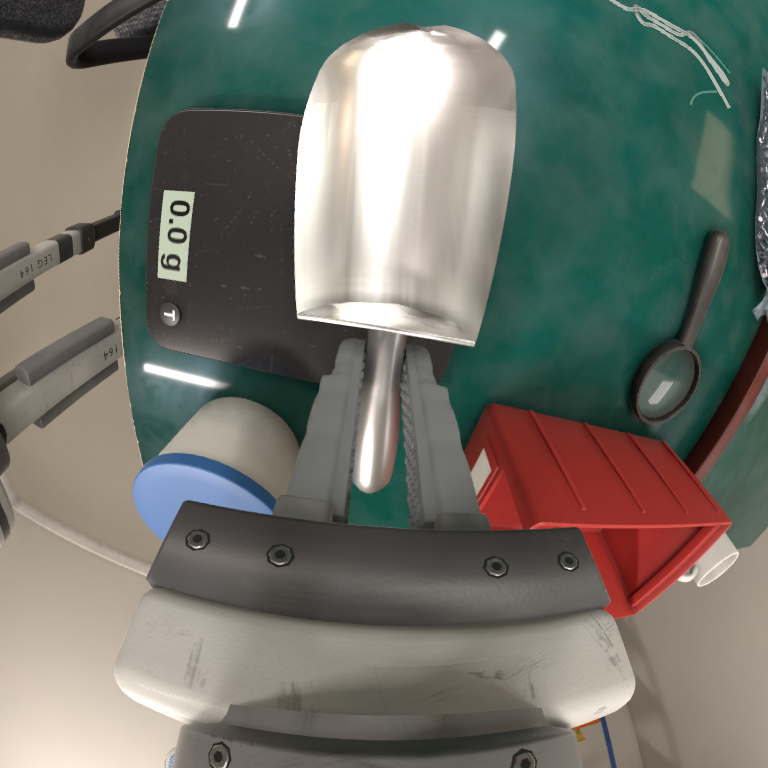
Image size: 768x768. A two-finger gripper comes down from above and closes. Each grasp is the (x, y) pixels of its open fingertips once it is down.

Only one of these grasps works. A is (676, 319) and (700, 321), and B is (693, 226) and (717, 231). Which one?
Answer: A

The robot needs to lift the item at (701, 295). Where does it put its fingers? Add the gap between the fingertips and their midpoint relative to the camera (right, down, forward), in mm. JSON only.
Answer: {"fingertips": [[652, 330], [706, 327]], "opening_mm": 73, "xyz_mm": [257, -48, 235]}

